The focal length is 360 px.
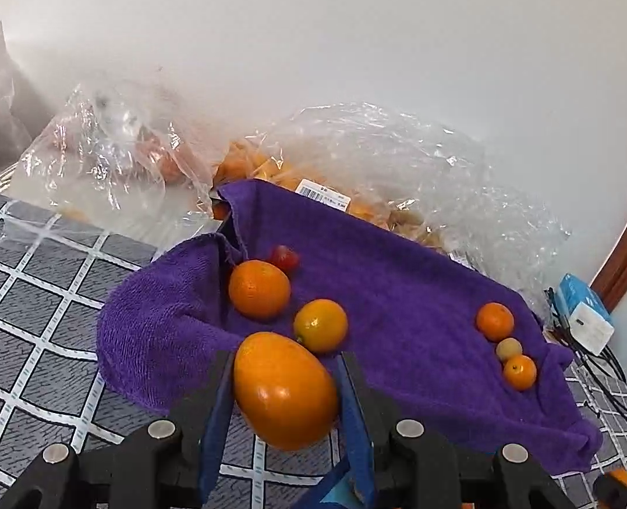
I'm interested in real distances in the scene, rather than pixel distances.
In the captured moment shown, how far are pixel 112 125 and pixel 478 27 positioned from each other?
17.94 inches

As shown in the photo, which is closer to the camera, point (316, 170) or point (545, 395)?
point (545, 395)

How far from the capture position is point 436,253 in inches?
13.94

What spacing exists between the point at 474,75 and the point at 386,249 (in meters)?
0.29

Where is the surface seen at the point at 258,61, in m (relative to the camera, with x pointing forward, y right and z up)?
(0.396, -0.064, 0.242)

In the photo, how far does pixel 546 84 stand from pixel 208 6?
0.48m

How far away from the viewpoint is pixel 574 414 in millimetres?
221

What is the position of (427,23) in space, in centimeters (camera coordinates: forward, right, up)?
(37.3, 15.2, 29.6)

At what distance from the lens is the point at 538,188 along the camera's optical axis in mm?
488

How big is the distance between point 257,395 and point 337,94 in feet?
1.34

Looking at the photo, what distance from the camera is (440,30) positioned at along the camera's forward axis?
37.7 centimetres

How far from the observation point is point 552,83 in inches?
15.91

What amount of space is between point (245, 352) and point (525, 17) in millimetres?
551

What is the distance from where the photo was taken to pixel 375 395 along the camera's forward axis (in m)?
0.09

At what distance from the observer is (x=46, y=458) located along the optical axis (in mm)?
53

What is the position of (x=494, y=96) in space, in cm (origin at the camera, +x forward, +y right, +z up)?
(42.1, 25.7, 22.1)

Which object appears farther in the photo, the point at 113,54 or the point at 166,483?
the point at 113,54

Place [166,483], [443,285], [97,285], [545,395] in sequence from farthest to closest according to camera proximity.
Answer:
1. [443,285]
2. [545,395]
3. [97,285]
4. [166,483]

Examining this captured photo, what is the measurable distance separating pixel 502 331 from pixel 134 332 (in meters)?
0.32

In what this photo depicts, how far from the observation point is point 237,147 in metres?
0.39

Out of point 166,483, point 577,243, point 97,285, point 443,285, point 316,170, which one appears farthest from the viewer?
point 577,243

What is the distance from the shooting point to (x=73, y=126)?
239 mm

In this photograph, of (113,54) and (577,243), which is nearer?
(113,54)
